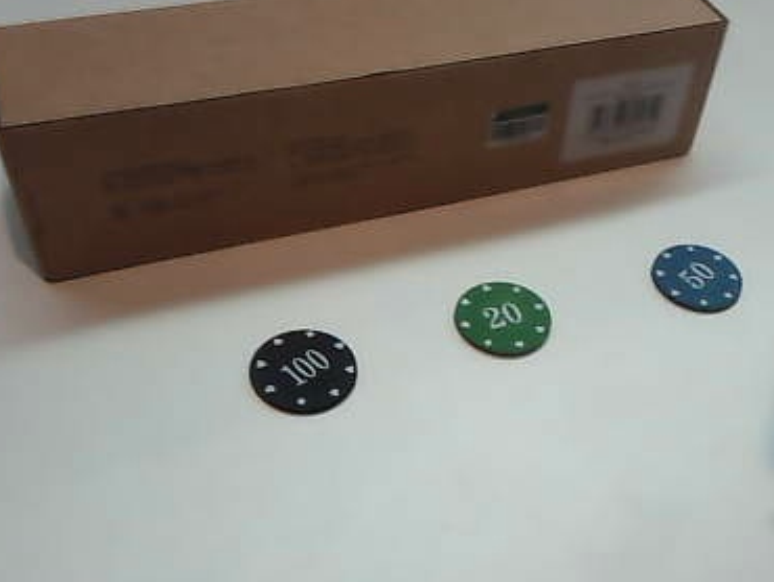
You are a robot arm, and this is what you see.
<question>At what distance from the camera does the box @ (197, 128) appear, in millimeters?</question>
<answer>338 millimeters</answer>
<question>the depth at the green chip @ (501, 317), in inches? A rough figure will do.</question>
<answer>15 inches</answer>
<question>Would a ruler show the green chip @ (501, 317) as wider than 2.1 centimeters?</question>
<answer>yes</answer>
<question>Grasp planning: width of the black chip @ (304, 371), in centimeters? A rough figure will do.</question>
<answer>4 centimeters</answer>
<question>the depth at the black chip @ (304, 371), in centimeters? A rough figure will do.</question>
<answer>34 centimeters</answer>
